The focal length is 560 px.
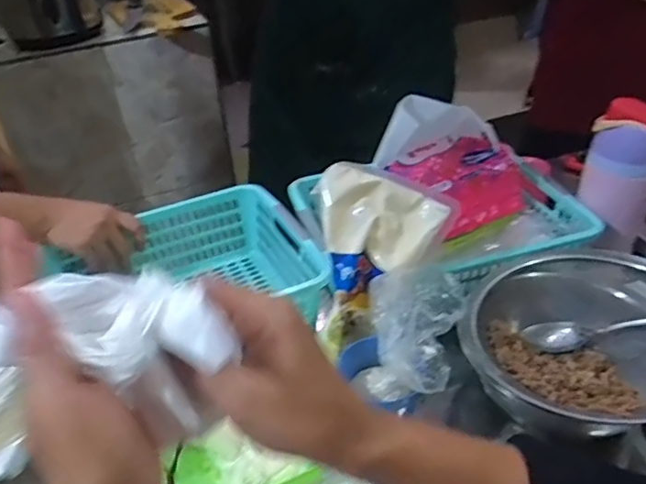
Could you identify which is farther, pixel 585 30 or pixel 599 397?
pixel 585 30

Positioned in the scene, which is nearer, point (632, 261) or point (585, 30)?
point (632, 261)

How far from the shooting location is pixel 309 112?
3.261ft

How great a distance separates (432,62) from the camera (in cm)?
95.3

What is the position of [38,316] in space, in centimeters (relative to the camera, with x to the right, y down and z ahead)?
(-11.8, 3.1, 21.9)

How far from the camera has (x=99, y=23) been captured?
1.269m

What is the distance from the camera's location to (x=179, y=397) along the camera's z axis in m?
0.240

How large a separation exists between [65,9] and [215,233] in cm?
75.5

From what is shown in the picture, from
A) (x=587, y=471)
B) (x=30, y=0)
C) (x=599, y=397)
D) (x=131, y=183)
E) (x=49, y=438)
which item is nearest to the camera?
(x=49, y=438)

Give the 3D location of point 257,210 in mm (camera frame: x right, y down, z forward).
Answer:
(-91, -42, 745)

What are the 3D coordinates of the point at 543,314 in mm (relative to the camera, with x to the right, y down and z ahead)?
(226, 76, 596)

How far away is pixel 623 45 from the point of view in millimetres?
971

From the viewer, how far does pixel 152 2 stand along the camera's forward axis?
4.539ft

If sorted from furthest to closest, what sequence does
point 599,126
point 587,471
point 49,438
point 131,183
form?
point 131,183, point 599,126, point 587,471, point 49,438

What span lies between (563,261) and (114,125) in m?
1.054

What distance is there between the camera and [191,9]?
1351mm

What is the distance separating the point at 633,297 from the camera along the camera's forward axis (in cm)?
58.2

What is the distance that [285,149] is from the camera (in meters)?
1.057

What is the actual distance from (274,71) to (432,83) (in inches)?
10.74

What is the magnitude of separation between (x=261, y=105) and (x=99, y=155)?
0.490 metres

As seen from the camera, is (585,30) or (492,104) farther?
(492,104)

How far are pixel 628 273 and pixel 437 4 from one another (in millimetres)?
549

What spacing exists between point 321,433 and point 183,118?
125.7cm
